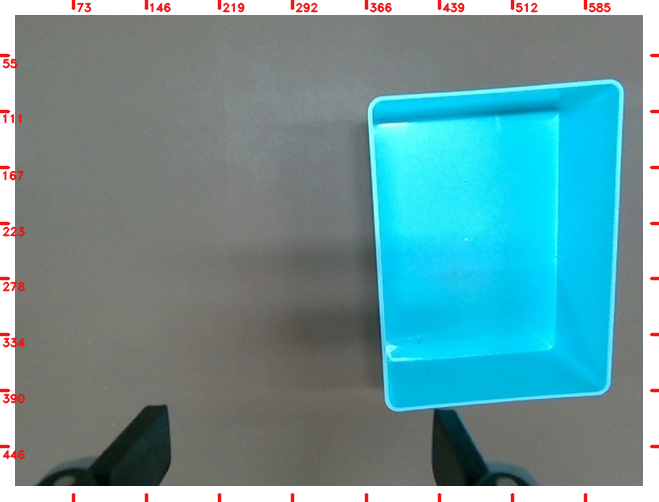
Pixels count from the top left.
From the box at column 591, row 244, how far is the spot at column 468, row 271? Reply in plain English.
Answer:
The distance separating the box at column 591, row 244 and the spot at column 468, row 271 is roughly 0.137 metres.
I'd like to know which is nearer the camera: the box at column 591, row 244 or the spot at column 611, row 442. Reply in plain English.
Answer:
In the depth comparison of the box at column 591, row 244 and the spot at column 611, row 442, the closer one is the box at column 591, row 244.
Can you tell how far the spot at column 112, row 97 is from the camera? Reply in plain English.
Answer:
The spot at column 112, row 97 lies at roughly 0.516 metres from the camera.
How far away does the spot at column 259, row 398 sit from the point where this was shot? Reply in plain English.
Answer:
Seen from the camera, the spot at column 259, row 398 lies at a depth of 0.580 metres.
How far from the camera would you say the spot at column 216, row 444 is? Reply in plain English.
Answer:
The spot at column 216, row 444 sits 0.592 metres from the camera.
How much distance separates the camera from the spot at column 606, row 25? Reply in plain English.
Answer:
In this image, the depth of the spot at column 606, row 25 is roughly 0.501 metres.
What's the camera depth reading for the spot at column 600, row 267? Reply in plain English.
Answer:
The distance between the lens and the spot at column 600, row 267 is 0.463 metres.
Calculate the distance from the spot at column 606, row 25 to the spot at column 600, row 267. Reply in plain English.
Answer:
The distance separating the spot at column 606, row 25 and the spot at column 600, row 267 is roughly 0.277 metres.
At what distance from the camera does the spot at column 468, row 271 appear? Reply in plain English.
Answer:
The spot at column 468, row 271 is at a depth of 0.549 metres.
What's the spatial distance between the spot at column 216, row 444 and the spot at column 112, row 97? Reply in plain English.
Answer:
Measured in 3D, the distance from the spot at column 216, row 444 to the spot at column 112, row 97 is 0.452 metres.
